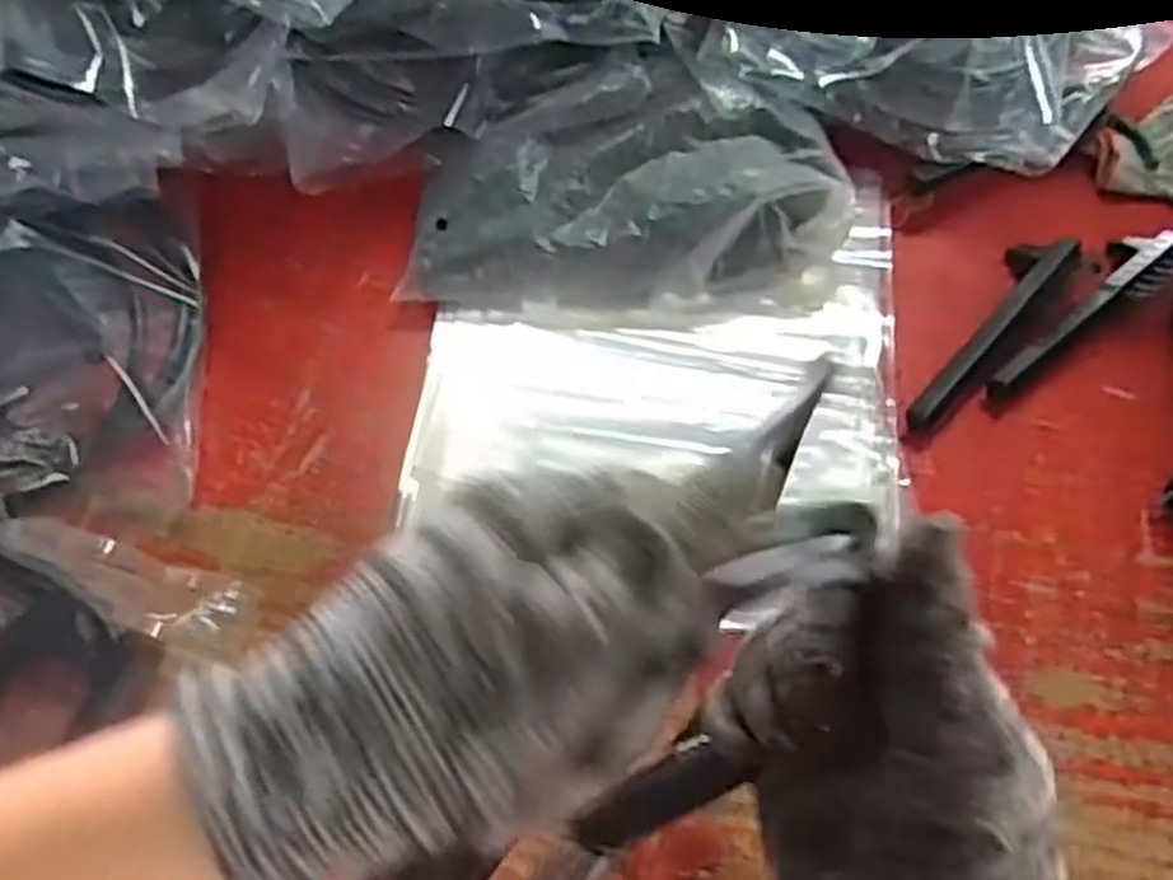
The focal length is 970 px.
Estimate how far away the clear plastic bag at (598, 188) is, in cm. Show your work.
Edge pixels: (431, 174), (846, 236)
Actual size ≈ 27.4 cm
Size in the image = √((846 - 431)² + (236 - 174)²) = 420 px
Depth = focal length × actual size / size in the image = 970 × 27.4 / 420 = 63.3 cm
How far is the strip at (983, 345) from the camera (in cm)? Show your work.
Edge pixels: (1075, 238), (907, 432)
Actual size ≈ 15.7 cm
Size in the image = √((1075 - 907)² + (432 - 238)²) = 257 px
Depth = focal length × actual size / size in the image = 970 × 15.7 / 257 = 59.3 cm
